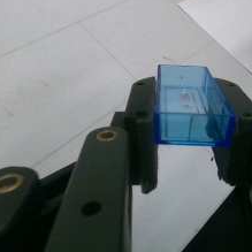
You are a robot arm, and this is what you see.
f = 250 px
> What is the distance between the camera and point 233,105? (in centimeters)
Its depth is about 8.8 centimeters.
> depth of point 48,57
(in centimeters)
21.8 centimeters.
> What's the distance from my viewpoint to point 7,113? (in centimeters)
19.3 centimeters.
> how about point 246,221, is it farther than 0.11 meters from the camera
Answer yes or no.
yes
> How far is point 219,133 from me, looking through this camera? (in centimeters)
Roughly 8.5 centimeters from the viewpoint.
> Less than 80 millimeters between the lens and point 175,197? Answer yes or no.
no
